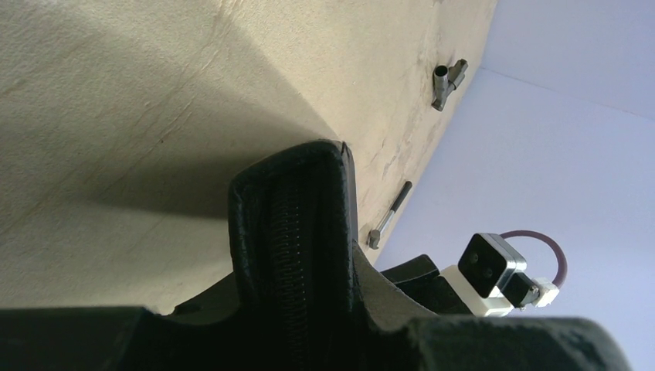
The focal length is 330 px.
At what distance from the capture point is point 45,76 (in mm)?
90

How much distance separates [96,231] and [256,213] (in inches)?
3.34

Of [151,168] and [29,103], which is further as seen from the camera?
[151,168]

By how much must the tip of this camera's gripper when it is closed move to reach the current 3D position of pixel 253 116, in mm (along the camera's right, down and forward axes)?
(-33, -62, 26)

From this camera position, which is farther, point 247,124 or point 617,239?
point 617,239

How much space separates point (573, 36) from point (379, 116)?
58.0cm

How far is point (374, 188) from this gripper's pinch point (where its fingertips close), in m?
0.321

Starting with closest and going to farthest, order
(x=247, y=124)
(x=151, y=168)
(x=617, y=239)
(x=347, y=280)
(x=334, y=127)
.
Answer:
(x=347, y=280), (x=151, y=168), (x=247, y=124), (x=334, y=127), (x=617, y=239)

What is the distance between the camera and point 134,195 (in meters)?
0.132

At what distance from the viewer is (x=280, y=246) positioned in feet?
0.258

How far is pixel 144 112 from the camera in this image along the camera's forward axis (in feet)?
0.394

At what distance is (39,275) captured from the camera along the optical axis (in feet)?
0.371

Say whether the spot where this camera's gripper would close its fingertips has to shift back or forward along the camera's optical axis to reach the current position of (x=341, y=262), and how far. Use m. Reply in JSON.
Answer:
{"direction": "back", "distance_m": 0.069}

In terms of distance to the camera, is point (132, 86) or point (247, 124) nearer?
point (132, 86)

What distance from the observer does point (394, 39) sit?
0.290 metres

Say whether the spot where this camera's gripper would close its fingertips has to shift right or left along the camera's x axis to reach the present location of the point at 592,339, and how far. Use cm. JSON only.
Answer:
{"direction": "right", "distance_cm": 3.3}

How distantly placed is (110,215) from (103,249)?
15 mm

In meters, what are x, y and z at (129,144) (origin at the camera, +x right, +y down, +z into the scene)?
(-0.074, -0.016, 0.120)

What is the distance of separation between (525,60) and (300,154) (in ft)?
2.925

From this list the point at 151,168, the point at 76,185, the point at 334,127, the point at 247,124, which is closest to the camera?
the point at 76,185

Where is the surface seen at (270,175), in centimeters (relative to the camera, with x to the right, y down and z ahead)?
(-1.5, -0.3, 7.8)

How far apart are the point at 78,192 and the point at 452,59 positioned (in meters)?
0.551

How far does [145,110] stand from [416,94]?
1.244 feet

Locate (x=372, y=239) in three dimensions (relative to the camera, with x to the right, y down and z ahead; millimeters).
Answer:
(69, 88, 574)

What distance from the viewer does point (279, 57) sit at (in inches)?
6.70

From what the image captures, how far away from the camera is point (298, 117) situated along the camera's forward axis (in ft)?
0.696

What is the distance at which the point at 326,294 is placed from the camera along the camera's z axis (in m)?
0.081
